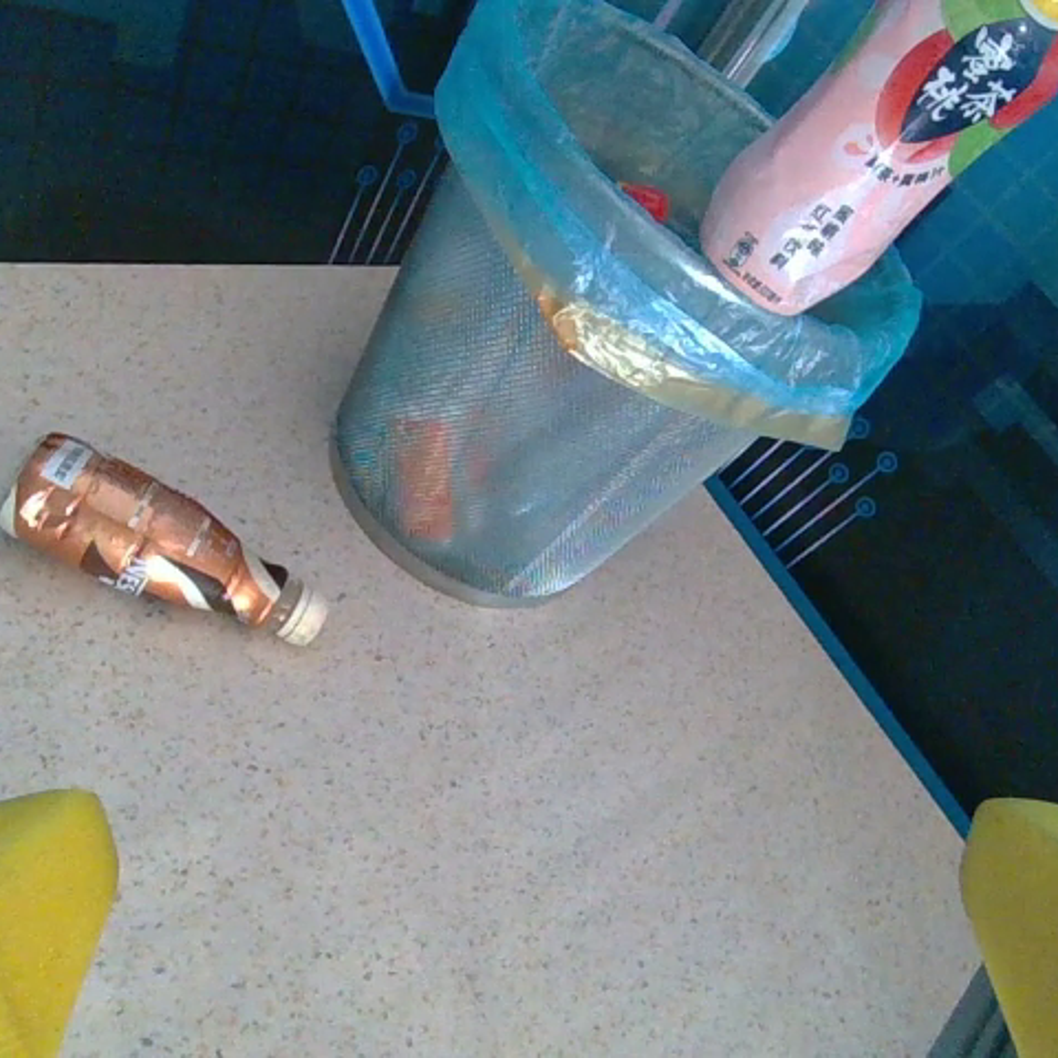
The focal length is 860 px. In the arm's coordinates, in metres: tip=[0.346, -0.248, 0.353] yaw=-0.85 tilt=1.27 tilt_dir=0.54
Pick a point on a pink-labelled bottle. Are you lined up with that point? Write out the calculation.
Pink-labelled bottle: at (935, 78)
Spot straight below the gripper: below the image
Error right in the image ≈ 0.120 m
Error up in the image ≈ 0.267 m
Image right, in the arm's axes = (cos(yaw), sin(yaw)) = (cos(-0.85), sin(-0.85)) = (0.660, -0.751)
Image up, in the arm's axes = (-sin(yaw), cos(yaw)) = (0.751, 0.660)
Move = error right × image right + error up × image up = 0.120 × (0.660, -0.751) + 0.267 × (0.751, 0.660) = (0.280, 0.086) m
Goal = tip + move = (0.346, -0.248) + (0.280, 0.086) = (0.626, -0.162) m
Distance to move = √(0.280² + 0.086²) = 0.293 m
Lined up (within 0.02 m)? 0.293 ≥ 0.02, so no
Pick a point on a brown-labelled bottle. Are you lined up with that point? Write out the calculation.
Brown-labelled bottle: at (89, 508)
Spot straight below the gripper: below the image
Error right in the image ≈ -0.084 m
Error up in the image ≈ 0.243 m
Image right, in the arm's axes = (cos(yaw), sin(yaw)) = (cos(-0.85), sin(-0.85)) = (0.660, -0.751)
Image up, in the arm's axes = (-sin(yaw), cos(yaw)) = (0.751, 0.660)
Move = error right × image right + error up × image up = -0.084 × (0.660, -0.751) + 0.243 × (0.751, 0.660) = (0.127, 0.223) m
Goal = tip + move = (0.346, -0.248) + (0.127, 0.223) = (0.473, -0.025) m
Distance to move = √(0.127² + 0.223²) = 0.257 m
Lined up (within 0.02 m)? 0.257 ≥ 0.02, so no
